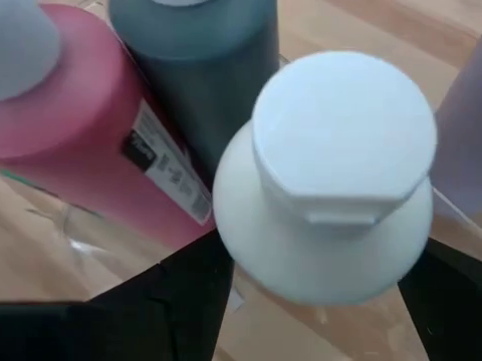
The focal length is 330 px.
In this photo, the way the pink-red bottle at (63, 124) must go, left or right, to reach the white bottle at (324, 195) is right.
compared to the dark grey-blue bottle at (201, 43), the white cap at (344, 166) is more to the right in this shot.
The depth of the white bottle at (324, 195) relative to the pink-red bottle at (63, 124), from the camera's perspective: closer.
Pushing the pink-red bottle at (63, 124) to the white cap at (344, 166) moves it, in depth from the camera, closer
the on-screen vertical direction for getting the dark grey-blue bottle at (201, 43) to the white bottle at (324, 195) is down
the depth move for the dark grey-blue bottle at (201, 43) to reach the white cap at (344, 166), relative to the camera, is closer
